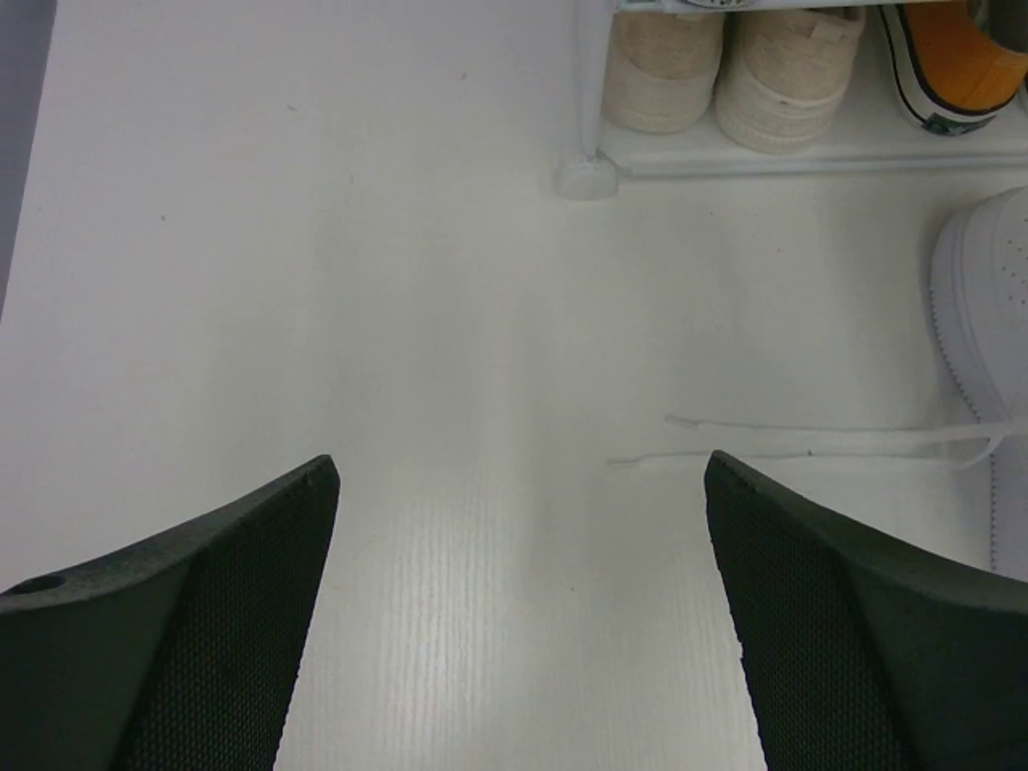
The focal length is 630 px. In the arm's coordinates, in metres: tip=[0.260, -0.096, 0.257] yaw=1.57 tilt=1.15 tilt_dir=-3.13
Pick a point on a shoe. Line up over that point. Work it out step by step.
Shoe: at (783, 84)
Spot straight below the gripper: (528, 527)
Error right in the picture ≈ 0.157 m
Error up in the picture ≈ 0.259 m
Picture right, in the arm's axes = (cos(yaw), sin(yaw)) = (cos(1.57), sin(1.57)) = (0.001, 1.000)
Picture up, in the arm's axes = (-sin(yaw), cos(yaw)) = (-1.000, 0.001)
Move = error right × picture right + error up × picture up = 0.157 × (0.001, 1.000) + 0.259 × (-1.000, 0.001) = (-0.259, 0.157) m
Goal = tip + move = (0.260, -0.096) + (-0.259, 0.157) = (0.001, 0.061) m
Length of the move = √((-0.259)² + 0.157²) = 0.303 m
Lined up already (within 0.02 m)? 0.303 ≥ 0.02, so no
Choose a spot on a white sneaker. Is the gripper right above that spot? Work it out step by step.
White sneaker: at (980, 261)
Spot straight below the gripper: (528, 527)
Error right in the picture ≈ 0.273 m
Error up in the picture ≈ 0.152 m
Picture right, in the arm's axes = (cos(yaw), sin(yaw)) = (cos(1.57), sin(1.57)) = (0.001, 1.000)
Picture up, in the arm's axes = (-sin(yaw), cos(yaw)) = (-1.000, 0.001)
Move = error right × picture right + error up × picture up = 0.273 × (0.001, 1.000) + 0.152 × (-1.000, 0.001) = (-0.152, 0.273) m
Goal = tip + move = (0.260, -0.096) + (-0.152, 0.273) = (0.108, 0.177) m
Length of the move = √((-0.152)² + 0.273²) = 0.312 m
Lined up (within 0.02 m)? 0.312 ≥ 0.02, so no
